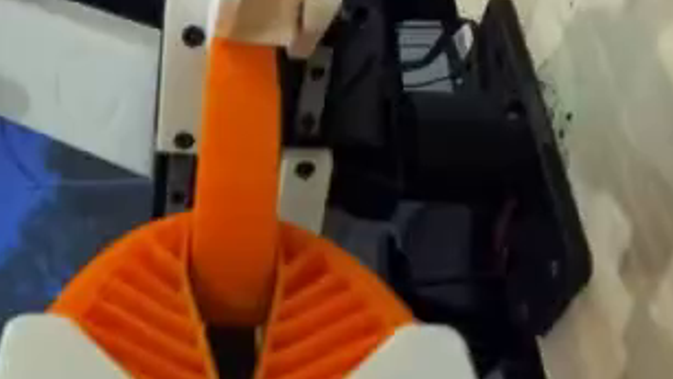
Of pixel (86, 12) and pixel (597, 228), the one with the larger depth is pixel (597, 228).
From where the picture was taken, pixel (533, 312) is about 42.8 centimeters away.
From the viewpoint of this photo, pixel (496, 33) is 50.4 centimeters away.
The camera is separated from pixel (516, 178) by 44.9 centimeters.
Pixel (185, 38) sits 27.7 centimeters from the camera.
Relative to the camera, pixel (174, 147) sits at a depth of 29.5 centimeters.
